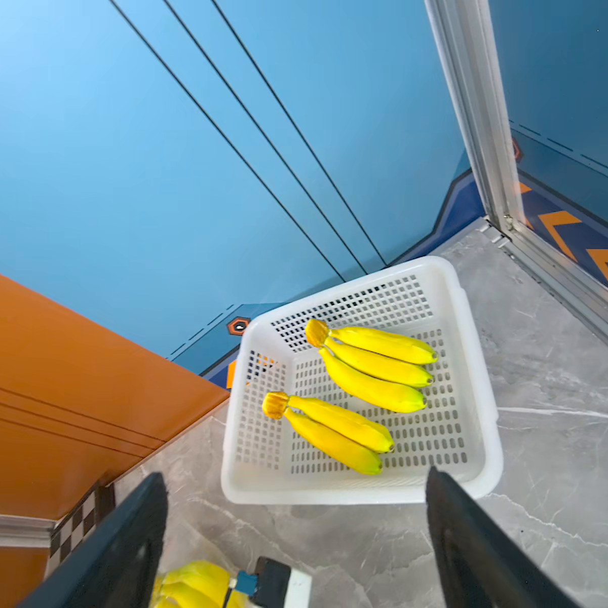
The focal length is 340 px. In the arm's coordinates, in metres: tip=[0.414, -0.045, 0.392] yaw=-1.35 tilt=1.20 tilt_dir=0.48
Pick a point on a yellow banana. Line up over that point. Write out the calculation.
Yellow banana: at (407, 349)
Going straight down, the gripper lands at: (512, 558)
Error right in the picture ≈ -0.048 m
Error up in the picture ≈ 0.215 m
Picture right, in the arm's axes = (cos(yaw), sin(yaw)) = (cos(-1.35), sin(-1.35)) = (0.219, -0.976)
Picture up, in the arm's axes = (-sin(yaw), cos(yaw)) = (0.976, 0.219)
Move = error right × picture right + error up × picture up = -0.048 × (0.219, -0.976) + 0.215 × (0.976, 0.219) = (0.199, 0.094) m
Goal = tip + move = (0.414, -0.045) + (0.199, 0.094) = (0.613, 0.049) m
Length of the move = √(0.199² + 0.094²) = 0.220 m
Lined up already (within 0.02 m)? 0.220 ≥ 0.02, so no
